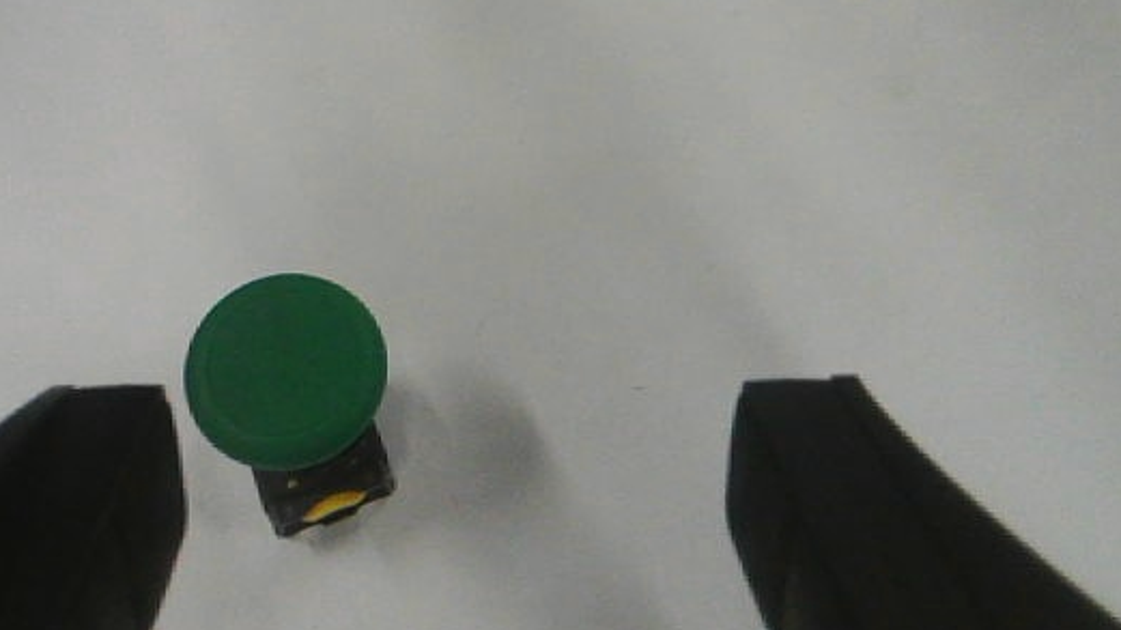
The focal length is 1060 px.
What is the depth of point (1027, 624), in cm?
7.2
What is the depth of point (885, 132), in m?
0.313
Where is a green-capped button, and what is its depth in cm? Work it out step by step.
Pixel: (287, 353)
Endpoints: (186, 371), (386, 371)
Apparent size = 386 − 186 = 200 px
Real size ≈ 3.7 cm
Depth = focal length × real size ÷ apparent size = 1060 × 3.7 ÷ 200 = 19.6 cm
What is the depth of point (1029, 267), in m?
0.293
